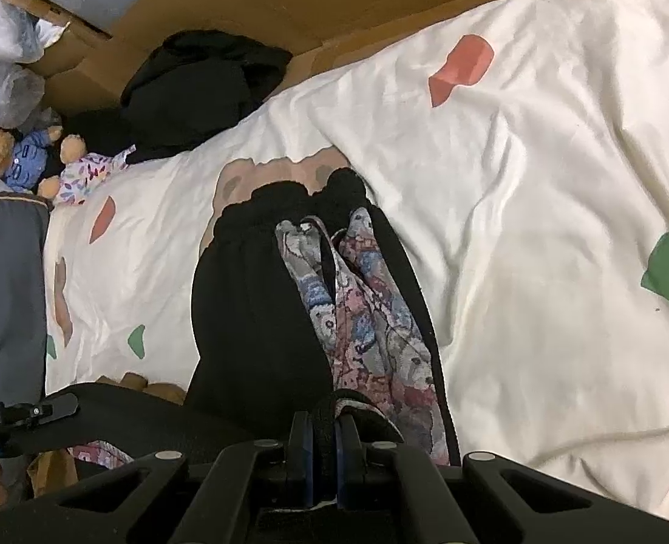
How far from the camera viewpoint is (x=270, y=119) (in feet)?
1.62

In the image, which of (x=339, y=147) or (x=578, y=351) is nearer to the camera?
(x=578, y=351)

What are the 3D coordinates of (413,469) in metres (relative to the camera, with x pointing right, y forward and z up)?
(0.016, 0.081, -0.038)

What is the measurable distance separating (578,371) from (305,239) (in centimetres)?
18.6

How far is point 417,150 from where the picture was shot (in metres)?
0.34

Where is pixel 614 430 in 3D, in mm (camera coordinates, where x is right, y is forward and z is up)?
(142, 186, -76)

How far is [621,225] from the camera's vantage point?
0.22 meters

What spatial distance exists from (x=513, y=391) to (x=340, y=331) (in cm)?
10.7

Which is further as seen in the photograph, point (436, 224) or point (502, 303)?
point (436, 224)

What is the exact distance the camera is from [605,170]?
23.5cm

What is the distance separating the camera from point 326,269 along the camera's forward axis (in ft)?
0.94

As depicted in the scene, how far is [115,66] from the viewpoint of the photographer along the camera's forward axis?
0.69m

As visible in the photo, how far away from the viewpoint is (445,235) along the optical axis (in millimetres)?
300

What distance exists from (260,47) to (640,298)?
0.57 meters

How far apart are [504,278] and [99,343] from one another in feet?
2.00

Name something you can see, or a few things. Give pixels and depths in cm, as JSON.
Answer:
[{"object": "bed", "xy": [561, 244], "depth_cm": 24.7}, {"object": "black trousers", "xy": [259, 319], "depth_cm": 31.4}]

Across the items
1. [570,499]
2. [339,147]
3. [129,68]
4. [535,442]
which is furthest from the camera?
[129,68]

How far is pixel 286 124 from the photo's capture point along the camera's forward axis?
1.551ft
